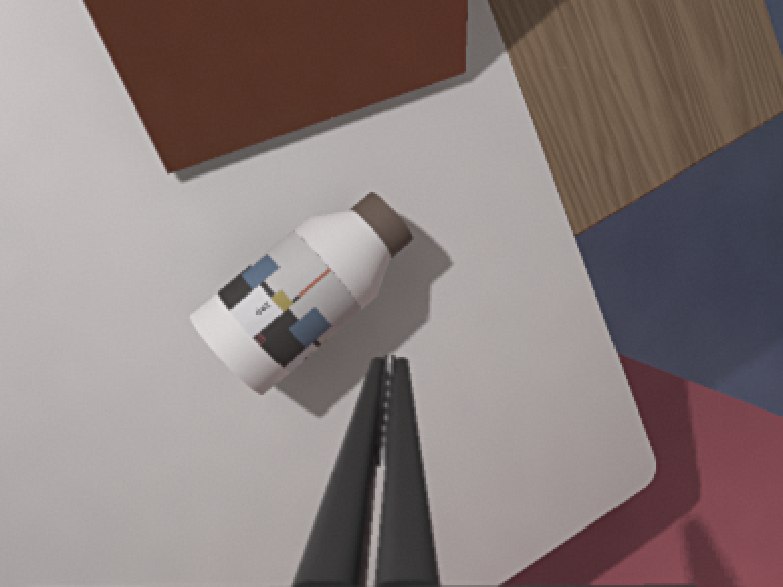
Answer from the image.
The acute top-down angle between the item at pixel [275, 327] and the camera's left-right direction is 39 deg.
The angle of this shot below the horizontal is 73 deg.
